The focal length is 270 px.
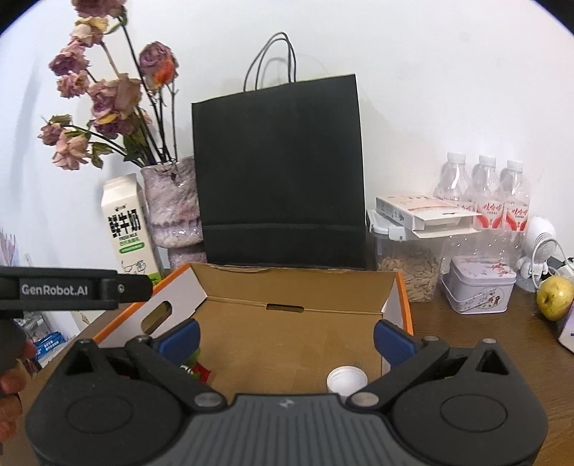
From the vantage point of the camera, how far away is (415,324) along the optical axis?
0.331 metres

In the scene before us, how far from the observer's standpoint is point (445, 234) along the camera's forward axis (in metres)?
0.287

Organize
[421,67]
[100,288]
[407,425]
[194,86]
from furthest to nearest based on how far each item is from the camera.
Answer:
1. [194,86]
2. [421,67]
3. [100,288]
4. [407,425]

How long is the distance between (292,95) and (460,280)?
1.124 feet

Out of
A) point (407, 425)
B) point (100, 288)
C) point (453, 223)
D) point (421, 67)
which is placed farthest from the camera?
point (421, 67)

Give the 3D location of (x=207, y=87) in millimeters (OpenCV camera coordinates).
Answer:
(-154, -327, 418)

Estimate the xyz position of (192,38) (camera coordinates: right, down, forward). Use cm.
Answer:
(-19.2, -44.3, 37.3)

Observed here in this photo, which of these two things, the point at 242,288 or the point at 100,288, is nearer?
the point at 100,288

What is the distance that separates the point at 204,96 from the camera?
0.427 metres

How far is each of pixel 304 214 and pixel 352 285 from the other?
0.117 m

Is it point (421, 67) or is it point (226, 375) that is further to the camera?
point (421, 67)

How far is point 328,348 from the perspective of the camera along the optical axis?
31.7 centimetres

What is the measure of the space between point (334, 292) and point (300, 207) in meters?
0.126

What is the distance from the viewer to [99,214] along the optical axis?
0.624 meters

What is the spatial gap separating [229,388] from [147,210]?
0.333 metres

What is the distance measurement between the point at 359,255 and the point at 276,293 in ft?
0.440

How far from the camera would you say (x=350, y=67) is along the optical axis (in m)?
0.350

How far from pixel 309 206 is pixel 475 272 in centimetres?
26.1

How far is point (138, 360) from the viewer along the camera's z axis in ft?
0.228

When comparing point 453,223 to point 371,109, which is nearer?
point 453,223

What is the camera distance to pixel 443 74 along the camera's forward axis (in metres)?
0.308

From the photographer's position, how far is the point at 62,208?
0.669 meters

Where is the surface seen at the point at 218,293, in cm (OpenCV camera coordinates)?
(-11.6, 5.9, 43.3)
